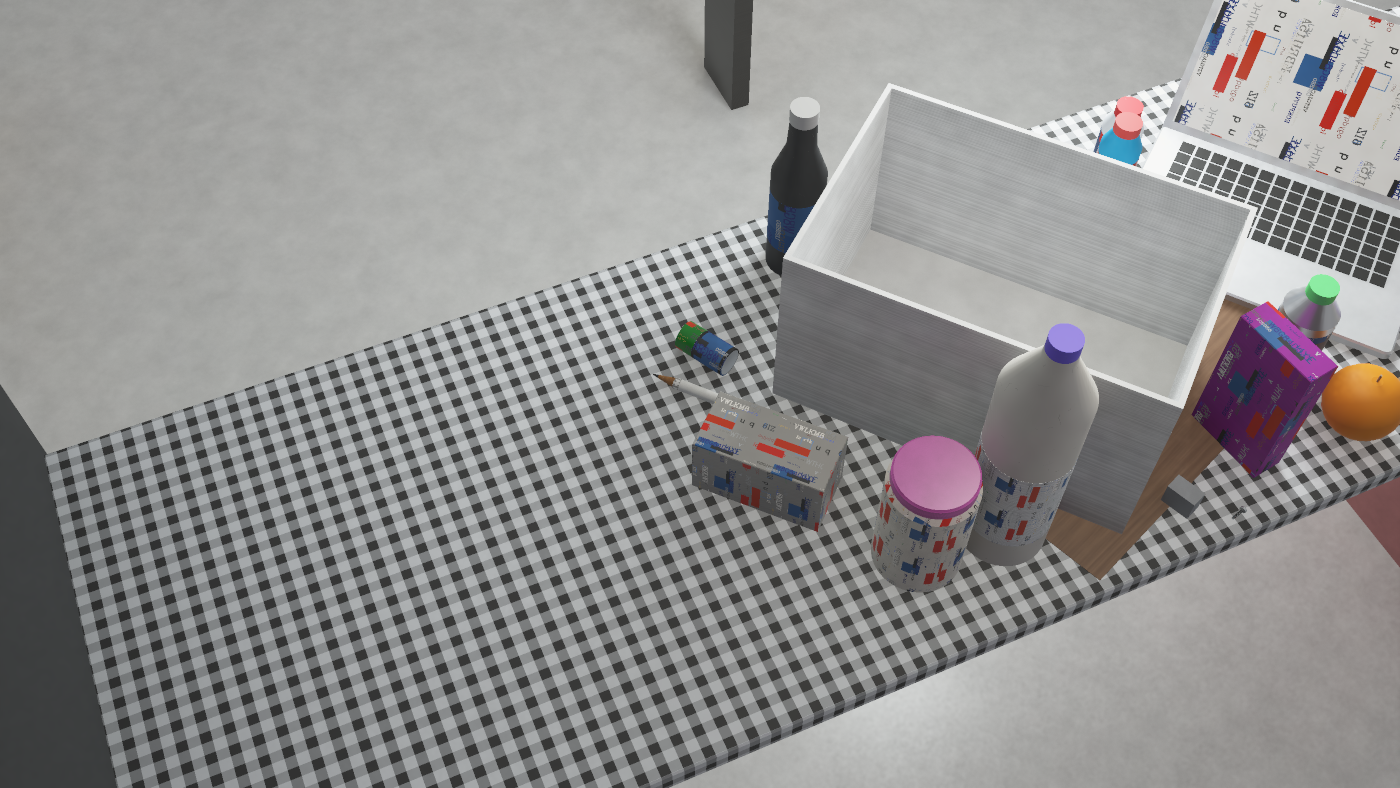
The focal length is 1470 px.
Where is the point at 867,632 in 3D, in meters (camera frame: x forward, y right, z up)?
(1.387, 0.158, -0.226)

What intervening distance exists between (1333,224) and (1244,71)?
0.20 m

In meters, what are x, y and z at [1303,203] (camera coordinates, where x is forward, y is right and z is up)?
(1.683, 0.693, 0.219)

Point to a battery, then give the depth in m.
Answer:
(706, 348), 1.539 m

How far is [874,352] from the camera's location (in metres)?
1.41

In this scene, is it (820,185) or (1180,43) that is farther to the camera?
(1180,43)

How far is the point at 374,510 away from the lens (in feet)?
4.79

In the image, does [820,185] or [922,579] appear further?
[820,185]

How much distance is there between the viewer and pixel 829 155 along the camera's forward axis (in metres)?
3.04

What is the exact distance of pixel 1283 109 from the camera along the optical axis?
169.4 centimetres

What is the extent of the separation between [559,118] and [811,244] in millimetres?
1779

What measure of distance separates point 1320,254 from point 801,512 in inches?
27.04

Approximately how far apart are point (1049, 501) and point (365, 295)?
1.80 metres

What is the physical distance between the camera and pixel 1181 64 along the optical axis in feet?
10.51

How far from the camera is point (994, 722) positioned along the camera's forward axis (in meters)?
2.34

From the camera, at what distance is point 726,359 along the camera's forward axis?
1534mm

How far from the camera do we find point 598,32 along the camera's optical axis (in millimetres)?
3253

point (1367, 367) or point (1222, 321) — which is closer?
point (1367, 367)
